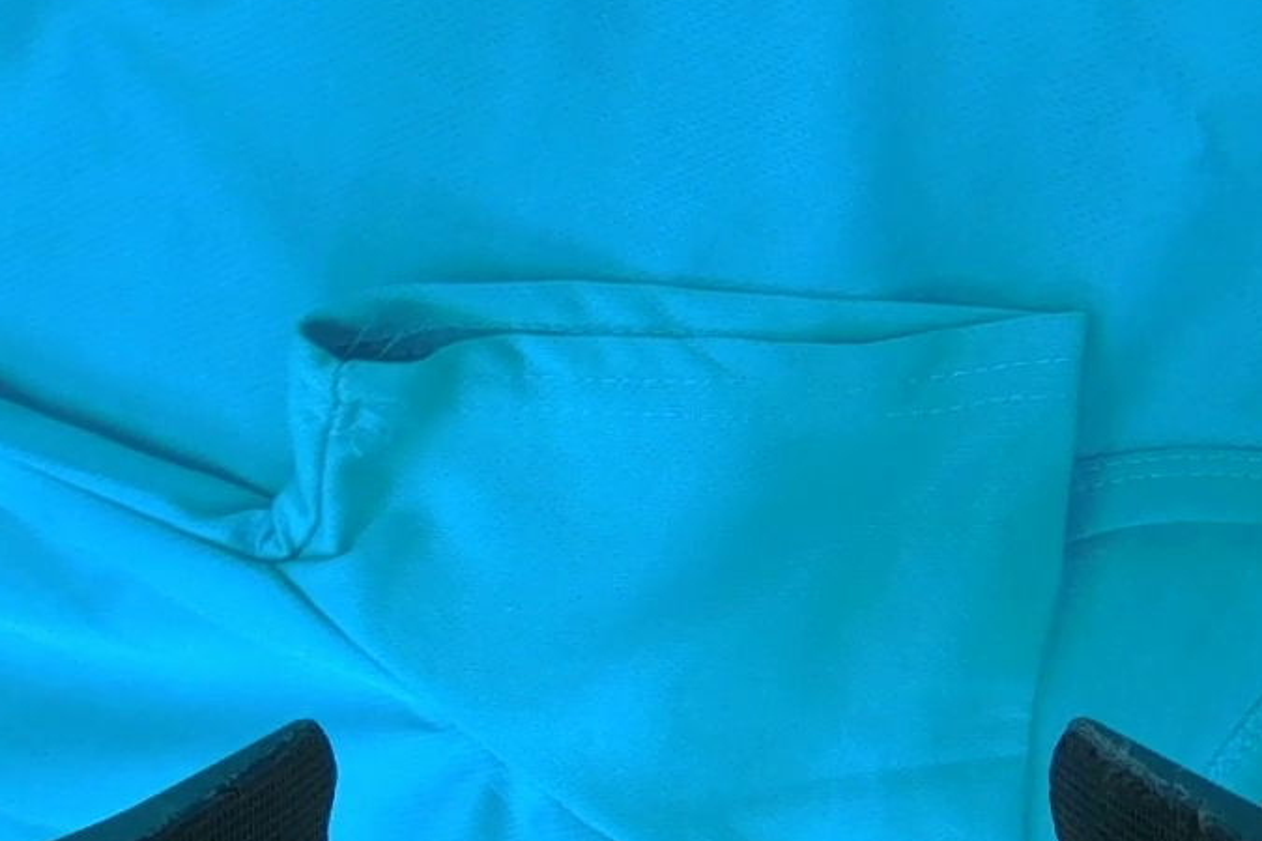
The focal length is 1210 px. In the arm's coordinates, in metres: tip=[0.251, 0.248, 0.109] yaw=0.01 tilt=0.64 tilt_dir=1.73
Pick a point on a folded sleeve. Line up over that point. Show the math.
Folded sleeve: at (730, 462)
Spot straight below the gripper: (755, 567)
Error right in the picture ≈ -0.005 m
Error up in the picture ≈ 0.021 m
Picture right, in the arm's axes = (cos(yaw), sin(yaw)) = (cos(0.01), sin(0.01)) = (1.000, 0.010)
Picture up, in the arm's axes = (-sin(yaw), cos(yaw)) = (-0.010, 1.000)
Move = error right × picture right + error up × picture up = -0.005 × (1.000, 0.010) + 0.021 × (-0.010, 1.000) = (-0.005, 0.021) m
Target = tip + move = (0.251, 0.248) + (-0.005, 0.021) = (0.246, 0.269) m
Length of the move = √((-0.005)² + 0.021²) = 0.022 m
Already lined up (within 0.02 m)? 0.022 ≥ 0.02, so no
